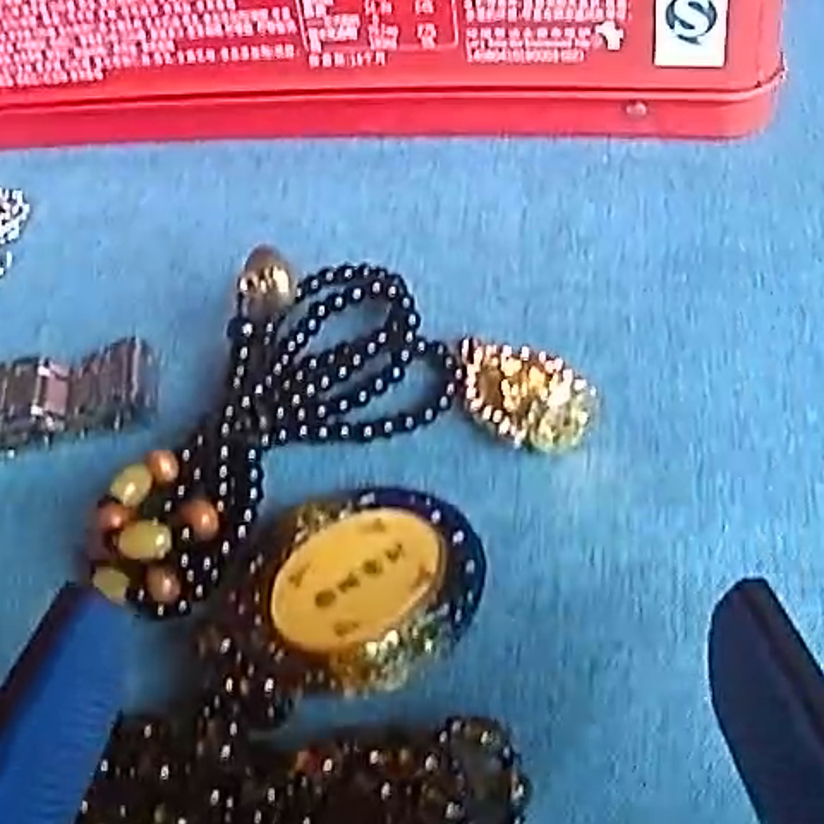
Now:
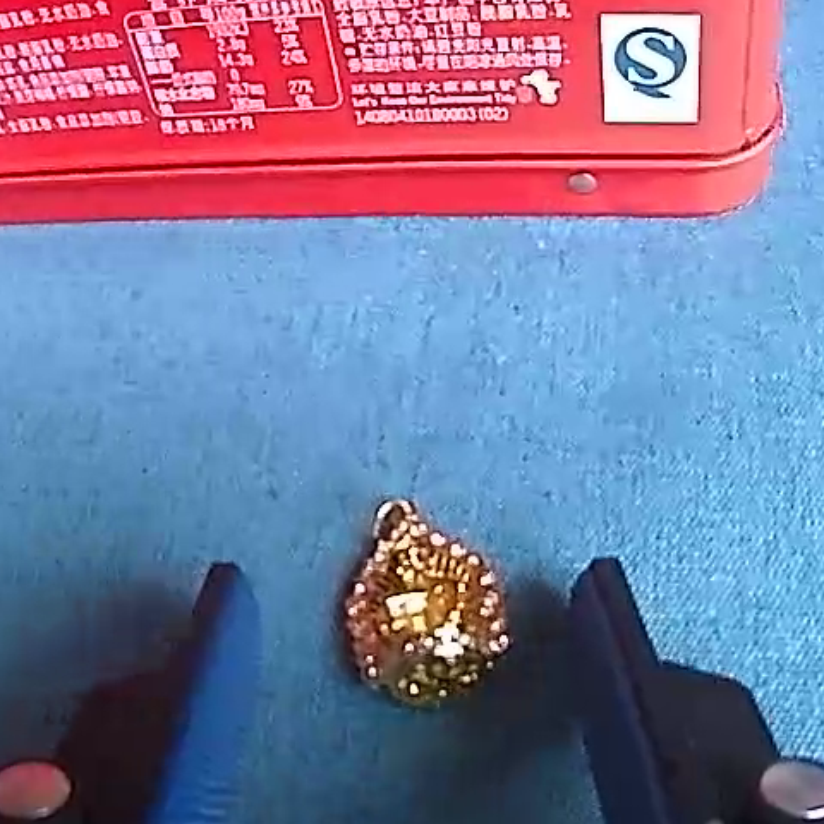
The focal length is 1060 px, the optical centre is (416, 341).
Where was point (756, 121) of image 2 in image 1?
[766, 66]
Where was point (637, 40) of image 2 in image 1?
[682, 2]
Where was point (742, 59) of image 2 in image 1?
[758, 19]
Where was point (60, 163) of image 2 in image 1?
[216, 88]
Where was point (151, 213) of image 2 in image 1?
[289, 133]
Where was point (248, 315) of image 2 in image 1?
[380, 204]
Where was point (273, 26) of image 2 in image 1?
out of view
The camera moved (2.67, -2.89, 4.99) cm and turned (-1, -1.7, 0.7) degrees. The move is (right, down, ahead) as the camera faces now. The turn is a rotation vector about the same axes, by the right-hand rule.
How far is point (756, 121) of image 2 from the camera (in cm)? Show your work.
Same point in image 1: (766, 66)
Lens distortion: too large to triangulate
Estimated depth ≈ 16.5 cm
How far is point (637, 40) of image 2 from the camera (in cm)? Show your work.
Same point in image 1: (682, 2)
Lens distortion: too large to triangulate
Estimated depth ≈ 15.4 cm
